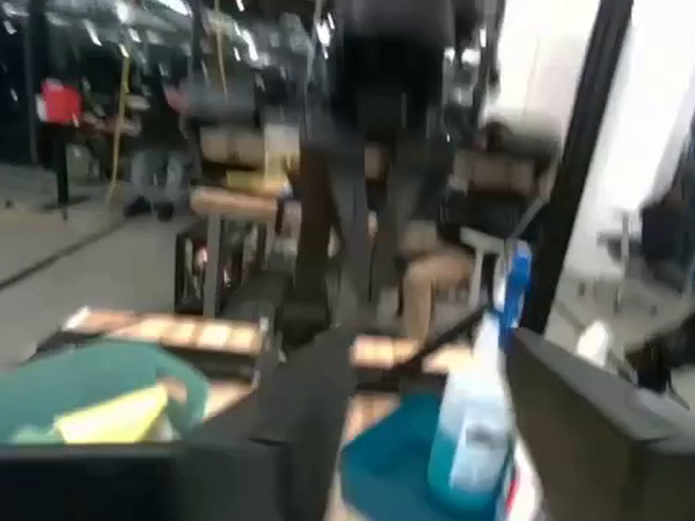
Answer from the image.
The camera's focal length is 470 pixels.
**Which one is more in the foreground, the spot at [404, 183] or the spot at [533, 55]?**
the spot at [404, 183]

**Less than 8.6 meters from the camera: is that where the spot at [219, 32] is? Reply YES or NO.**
YES

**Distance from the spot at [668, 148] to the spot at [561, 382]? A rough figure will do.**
about 4.7 meters

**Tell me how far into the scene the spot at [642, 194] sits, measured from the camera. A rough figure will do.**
about 3.9 meters

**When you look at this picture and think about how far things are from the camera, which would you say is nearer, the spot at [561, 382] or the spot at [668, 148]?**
the spot at [561, 382]

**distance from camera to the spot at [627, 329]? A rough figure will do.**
about 3.4 meters

